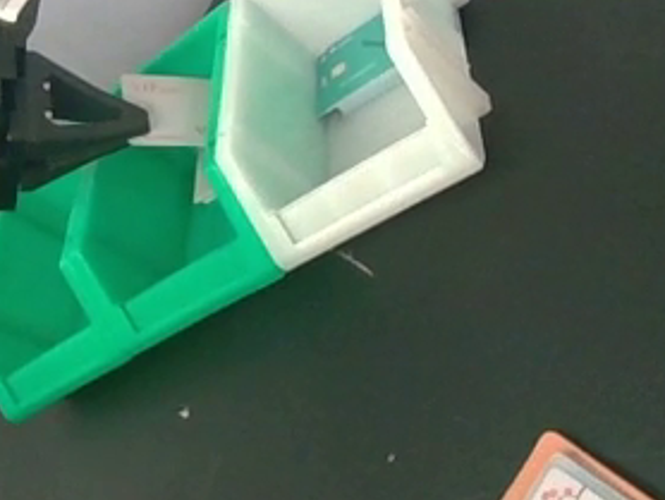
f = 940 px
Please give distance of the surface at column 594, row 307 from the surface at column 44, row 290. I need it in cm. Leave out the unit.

40.4

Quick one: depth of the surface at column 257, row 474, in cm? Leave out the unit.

46.4

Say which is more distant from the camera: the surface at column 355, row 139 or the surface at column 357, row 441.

surface at column 355, row 139

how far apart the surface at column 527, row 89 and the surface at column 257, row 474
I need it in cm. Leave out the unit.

22.8

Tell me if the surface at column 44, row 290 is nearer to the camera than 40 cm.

No

